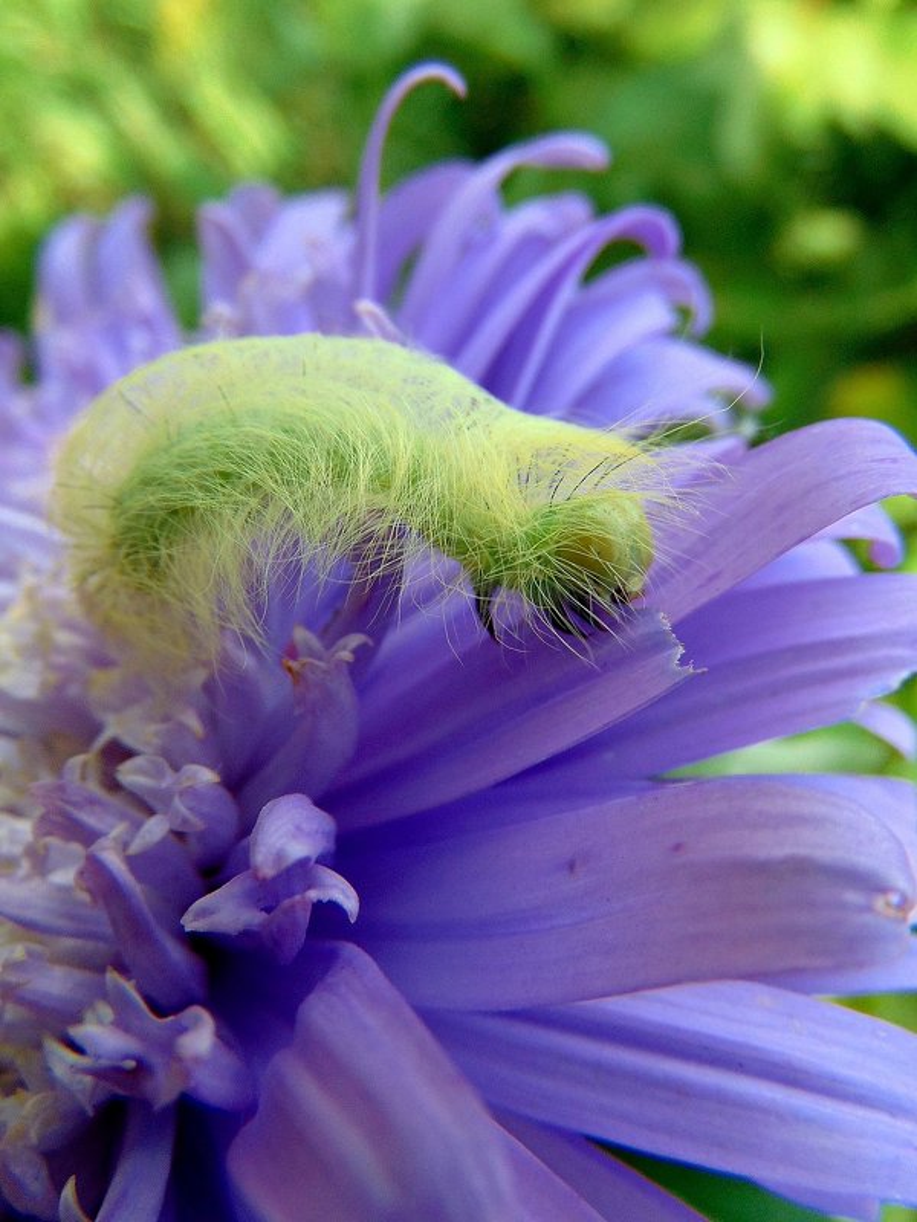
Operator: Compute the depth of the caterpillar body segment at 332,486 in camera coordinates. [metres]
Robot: 0.076
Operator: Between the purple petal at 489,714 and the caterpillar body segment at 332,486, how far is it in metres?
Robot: 0.012
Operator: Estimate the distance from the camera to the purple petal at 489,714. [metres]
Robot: 0.078
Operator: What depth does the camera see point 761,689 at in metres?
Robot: 0.078
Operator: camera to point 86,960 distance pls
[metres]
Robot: 0.080
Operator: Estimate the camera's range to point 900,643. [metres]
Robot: 0.078
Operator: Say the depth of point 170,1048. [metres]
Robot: 0.073
